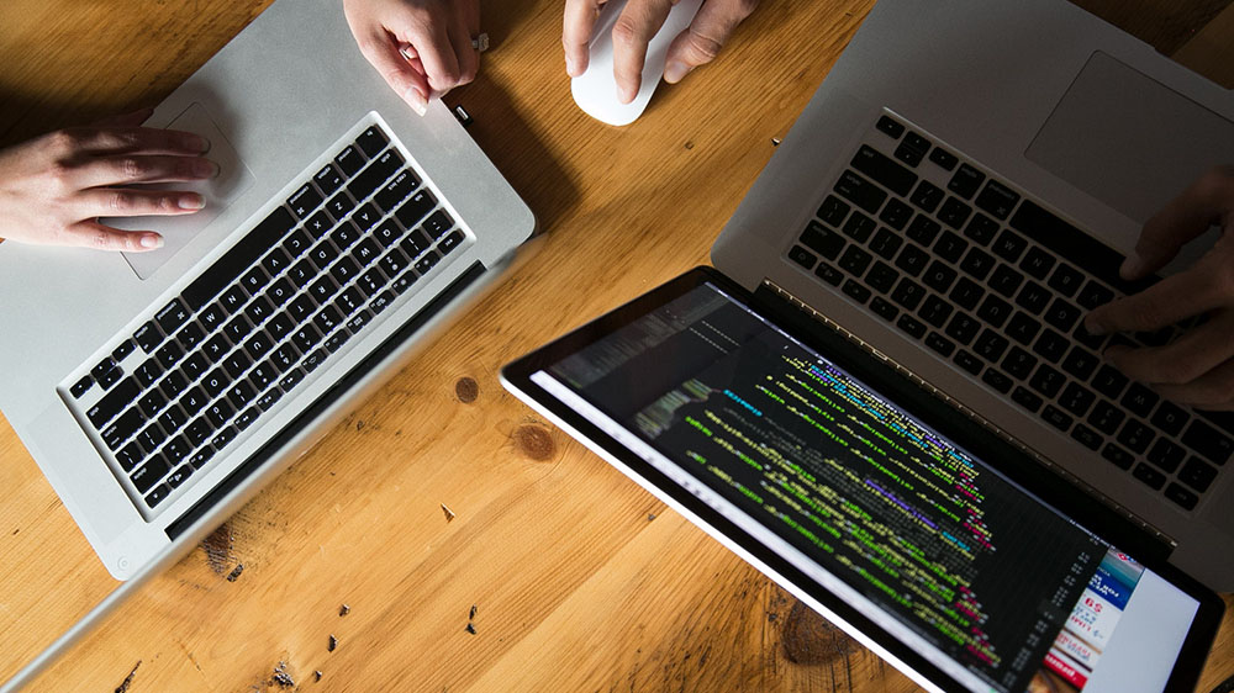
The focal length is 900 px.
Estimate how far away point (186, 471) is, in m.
0.57
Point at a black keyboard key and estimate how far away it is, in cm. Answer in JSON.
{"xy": [238, 258], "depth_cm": 56.6}
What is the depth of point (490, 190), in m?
0.56
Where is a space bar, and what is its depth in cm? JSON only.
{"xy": [1075, 247], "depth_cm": 53.9}
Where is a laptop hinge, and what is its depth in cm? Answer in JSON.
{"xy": [968, 412], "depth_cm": 54.5}
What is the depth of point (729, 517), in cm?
47.0
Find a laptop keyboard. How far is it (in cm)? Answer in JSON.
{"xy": [265, 317], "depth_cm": 56.2}
